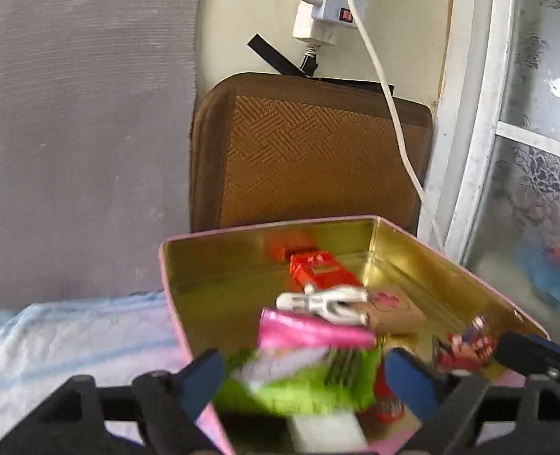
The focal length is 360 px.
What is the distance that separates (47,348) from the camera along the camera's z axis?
0.279m

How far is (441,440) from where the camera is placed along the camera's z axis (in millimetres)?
57

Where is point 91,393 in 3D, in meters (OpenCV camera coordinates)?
(-0.052, 0.042, 0.078)

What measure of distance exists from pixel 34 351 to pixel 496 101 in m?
0.669

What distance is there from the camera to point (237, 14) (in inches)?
13.29

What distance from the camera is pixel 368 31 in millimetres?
410

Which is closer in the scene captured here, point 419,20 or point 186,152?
point 186,152

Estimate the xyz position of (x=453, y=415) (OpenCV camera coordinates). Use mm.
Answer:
(40, 43, 66)

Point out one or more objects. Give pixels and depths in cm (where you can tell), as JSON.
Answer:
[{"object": "green packet", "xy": [297, 382], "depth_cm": 21.7}, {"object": "brown woven cushion", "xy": [311, 154], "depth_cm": 41.8}, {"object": "red box", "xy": [320, 269], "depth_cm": 42.4}, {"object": "pink packet", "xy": [311, 332], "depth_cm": 27.6}, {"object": "white cable", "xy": [378, 64]}, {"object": "grey sheet", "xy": [54, 125], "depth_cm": 29.6}]

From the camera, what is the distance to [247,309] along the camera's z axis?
382 mm

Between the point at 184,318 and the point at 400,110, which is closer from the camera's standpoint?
the point at 184,318

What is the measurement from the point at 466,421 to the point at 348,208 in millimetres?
425

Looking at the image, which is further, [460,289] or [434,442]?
[460,289]

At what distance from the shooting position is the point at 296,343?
0.894 feet

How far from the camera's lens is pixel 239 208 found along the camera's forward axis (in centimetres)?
40.8

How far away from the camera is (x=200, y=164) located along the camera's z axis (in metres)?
0.375

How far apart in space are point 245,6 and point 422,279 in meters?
0.391

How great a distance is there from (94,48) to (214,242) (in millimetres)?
255
